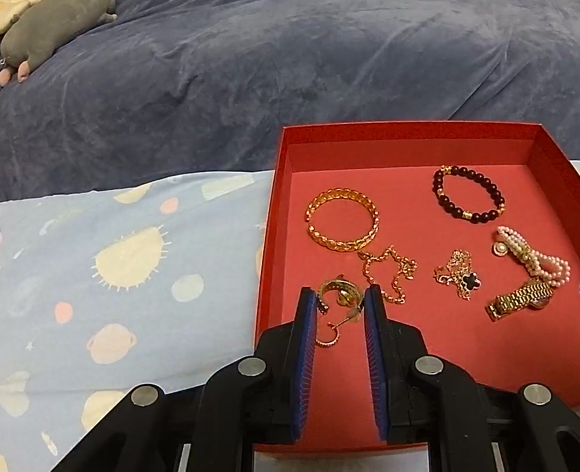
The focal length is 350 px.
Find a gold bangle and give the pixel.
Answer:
[343, 220]

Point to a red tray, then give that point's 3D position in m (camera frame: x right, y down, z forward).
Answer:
(575,185), at (0.222, -0.036, 0.208)

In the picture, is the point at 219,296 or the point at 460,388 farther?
the point at 219,296

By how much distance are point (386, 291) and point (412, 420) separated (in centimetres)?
16.8

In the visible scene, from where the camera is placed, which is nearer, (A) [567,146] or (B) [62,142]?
(A) [567,146]

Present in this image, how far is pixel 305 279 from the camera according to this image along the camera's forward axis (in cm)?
24.3

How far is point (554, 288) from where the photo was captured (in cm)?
20.1

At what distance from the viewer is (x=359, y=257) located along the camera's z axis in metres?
0.249

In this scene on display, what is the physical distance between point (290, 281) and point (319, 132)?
0.414ft

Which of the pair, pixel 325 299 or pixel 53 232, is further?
pixel 53 232

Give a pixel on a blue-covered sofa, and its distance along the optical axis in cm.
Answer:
[313,17], 63.2 cm

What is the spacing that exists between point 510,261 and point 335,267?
0.131 meters

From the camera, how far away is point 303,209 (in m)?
0.285

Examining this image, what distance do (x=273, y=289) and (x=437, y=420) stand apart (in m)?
0.156

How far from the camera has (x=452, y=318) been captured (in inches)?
8.16

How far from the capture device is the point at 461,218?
0.257 metres

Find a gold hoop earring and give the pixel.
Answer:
(340, 292)

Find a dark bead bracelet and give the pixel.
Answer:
[468,194]

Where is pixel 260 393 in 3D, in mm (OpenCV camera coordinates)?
(-8, 35, 74)

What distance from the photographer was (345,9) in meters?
0.652

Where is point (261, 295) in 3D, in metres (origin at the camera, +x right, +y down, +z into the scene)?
(-0.015, 0.031, 0.184)

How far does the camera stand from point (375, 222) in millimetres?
256

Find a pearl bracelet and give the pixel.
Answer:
(535, 257)
